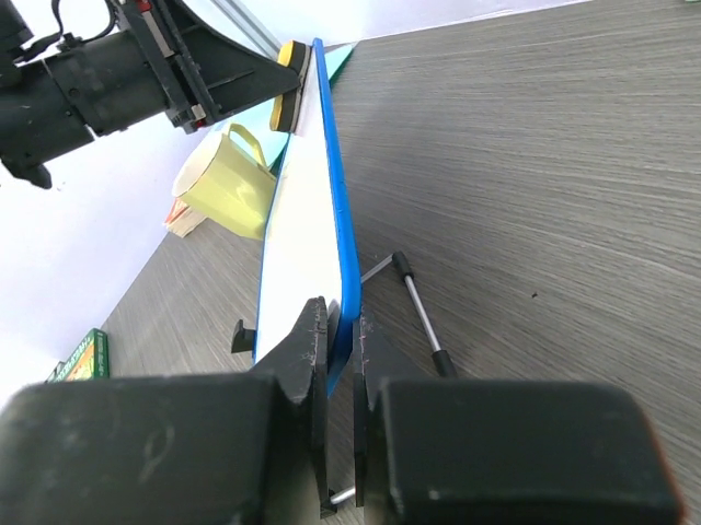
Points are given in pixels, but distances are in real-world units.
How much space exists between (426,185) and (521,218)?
0.329 feet

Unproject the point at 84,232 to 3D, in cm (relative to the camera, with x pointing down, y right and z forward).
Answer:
(-5.2, -47.4, 75.4)

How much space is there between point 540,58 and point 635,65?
0.262ft

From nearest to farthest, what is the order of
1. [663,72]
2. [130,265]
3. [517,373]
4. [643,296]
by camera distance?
[643,296] → [517,373] → [663,72] → [130,265]

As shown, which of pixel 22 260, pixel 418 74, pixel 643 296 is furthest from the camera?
pixel 22 260

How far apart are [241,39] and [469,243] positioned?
0.68 m

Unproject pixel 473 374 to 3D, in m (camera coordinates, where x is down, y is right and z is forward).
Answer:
(0.066, 0.071, 0.251)

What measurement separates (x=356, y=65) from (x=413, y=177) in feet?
0.92

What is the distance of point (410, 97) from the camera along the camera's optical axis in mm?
446

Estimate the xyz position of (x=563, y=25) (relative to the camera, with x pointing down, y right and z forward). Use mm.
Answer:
(-192, 171, 344)

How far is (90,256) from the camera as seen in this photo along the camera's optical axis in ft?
2.53

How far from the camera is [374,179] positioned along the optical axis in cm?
41.6

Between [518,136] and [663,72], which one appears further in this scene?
[518,136]

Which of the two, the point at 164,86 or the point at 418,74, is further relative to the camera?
the point at 418,74

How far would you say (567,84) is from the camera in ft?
1.02

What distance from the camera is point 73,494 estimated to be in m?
0.04

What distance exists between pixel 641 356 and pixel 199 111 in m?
0.30

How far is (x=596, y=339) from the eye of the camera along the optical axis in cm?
21.7

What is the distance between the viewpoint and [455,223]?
0.32m

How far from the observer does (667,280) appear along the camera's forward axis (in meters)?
0.21

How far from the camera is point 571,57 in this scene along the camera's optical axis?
1.056 ft

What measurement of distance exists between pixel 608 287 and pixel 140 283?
705mm

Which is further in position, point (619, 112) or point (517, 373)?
point (619, 112)
